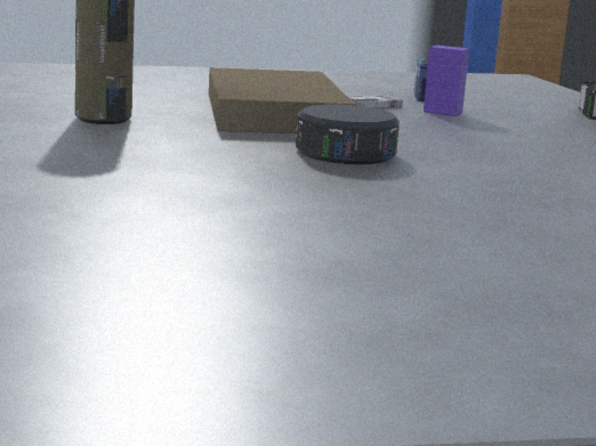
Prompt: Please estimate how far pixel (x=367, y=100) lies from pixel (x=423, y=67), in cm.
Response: 9.5

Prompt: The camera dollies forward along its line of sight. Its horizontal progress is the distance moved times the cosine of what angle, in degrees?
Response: 17

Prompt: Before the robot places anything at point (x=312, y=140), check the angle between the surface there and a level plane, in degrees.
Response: 90

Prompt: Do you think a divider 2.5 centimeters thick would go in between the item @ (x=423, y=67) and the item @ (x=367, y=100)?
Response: Yes

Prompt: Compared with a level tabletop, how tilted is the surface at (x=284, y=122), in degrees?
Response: 90

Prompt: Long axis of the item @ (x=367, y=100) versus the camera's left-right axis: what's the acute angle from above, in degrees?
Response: 27

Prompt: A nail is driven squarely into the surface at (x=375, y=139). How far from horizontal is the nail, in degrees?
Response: 0

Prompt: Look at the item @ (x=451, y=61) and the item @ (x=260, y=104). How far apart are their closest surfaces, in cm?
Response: 10.0

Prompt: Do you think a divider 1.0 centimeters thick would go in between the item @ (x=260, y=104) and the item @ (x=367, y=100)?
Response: Yes

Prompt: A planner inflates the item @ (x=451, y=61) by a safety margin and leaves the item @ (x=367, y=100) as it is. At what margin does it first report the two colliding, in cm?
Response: 2.7

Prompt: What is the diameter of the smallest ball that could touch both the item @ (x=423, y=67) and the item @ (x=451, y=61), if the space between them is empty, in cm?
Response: 4.5

